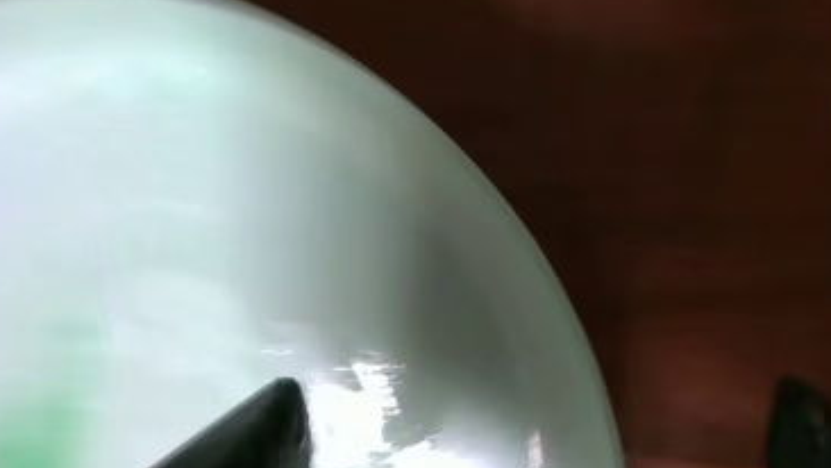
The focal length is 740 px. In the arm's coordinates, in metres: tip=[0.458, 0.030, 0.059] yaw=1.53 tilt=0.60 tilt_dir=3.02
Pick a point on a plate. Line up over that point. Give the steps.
Plate: pixel (148, 223)
Going straight down, the gripper lands at: (511, 390)
Offset right in the image ≈ -0.074 m
Offset up in the image ≈ 0.032 m
Image right, in the arm's axes = (cos(yaw), sin(yaw)) = (cos(1.53), sin(1.53)) = (0.041, 0.999)
Image up, in the arm's axes = (-sin(yaw), cos(yaw)) = (-0.999, 0.041)
Move = offset right * image right + offset up * image up = -0.074 * (0.041, 0.999) + 0.032 * (-0.999, 0.041) = (-0.035, -0.073) m
New position = tip + move = (0.458, 0.030) + (-0.035, -0.073) = (0.423, -0.043) m
Distance to move = sqrt((-0.035)^2 + (-0.073)^2) = 0.081 m
Lined up already (within 0.02 m)? 0.081 >= 0.02, so no
